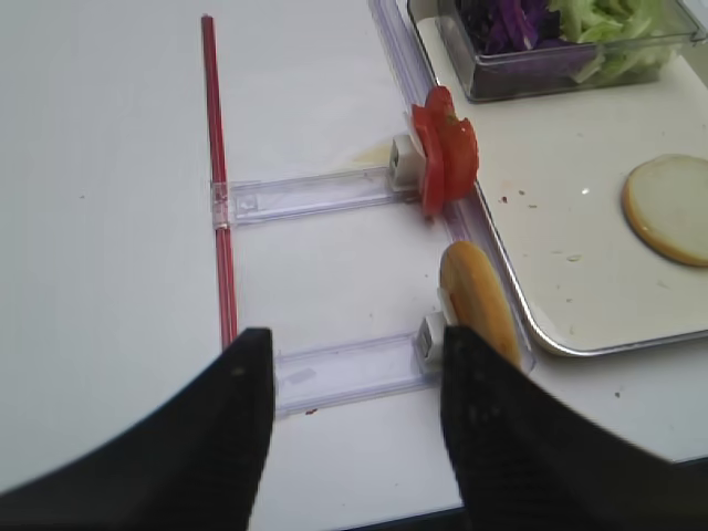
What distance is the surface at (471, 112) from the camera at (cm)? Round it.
The depth is 46cm.
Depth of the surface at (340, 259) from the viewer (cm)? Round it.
Close to 38cm.
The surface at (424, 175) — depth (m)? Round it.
Approximately 0.37m.
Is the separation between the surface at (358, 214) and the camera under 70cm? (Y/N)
Y
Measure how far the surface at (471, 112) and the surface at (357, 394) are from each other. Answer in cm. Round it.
About 26cm.
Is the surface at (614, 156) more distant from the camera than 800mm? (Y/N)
N
